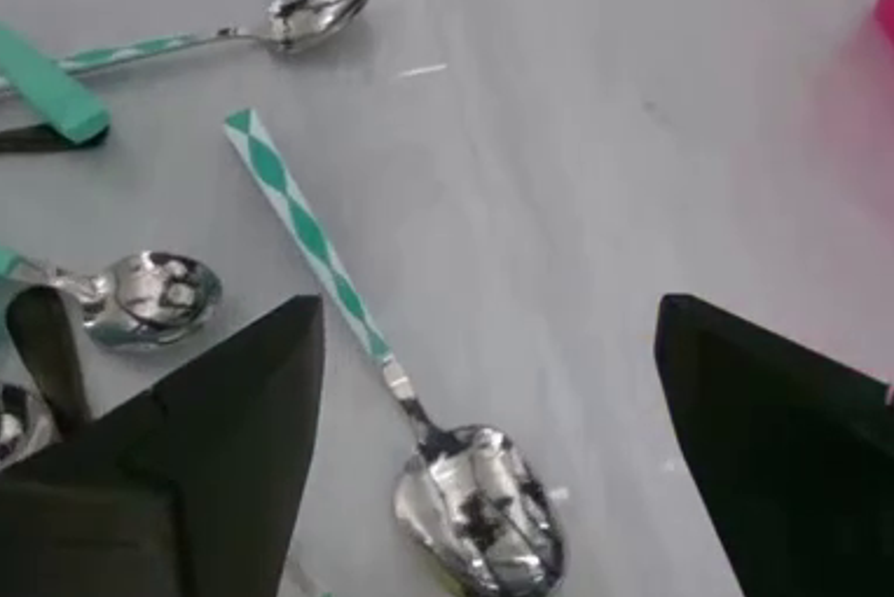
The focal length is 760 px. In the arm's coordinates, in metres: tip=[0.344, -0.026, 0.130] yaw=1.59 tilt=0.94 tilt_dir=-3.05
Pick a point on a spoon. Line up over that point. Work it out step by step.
Spoon: at (476, 518)
Where the gripper would land: (496, 495)
Offset right in the image ≈ -0.006 m
Offset up in the image ≈ -0.006 m
Image right, in the arm's axes = (cos(yaw), sin(yaw)) = (cos(1.59), sin(1.59)) = (-0.019, 1.000)
Image up, in the arm's axes = (-sin(yaw), cos(yaw)) = (-1.000, -0.019)
Move = offset right × image right + offset up × image up = -0.006 × (-0.019, 1.000) + (-0.006) × (-1.000, -0.019) = (0.006, -0.006) m
Goal = tip + move = (0.344, -0.026) + (0.006, -0.006) = (0.350, -0.032) m
Distance to move = √(0.006² + (-0.006)²) = 0.008 m
Lined up to begin with (within 0.02 m)? 0.008 < 0.02, so yes
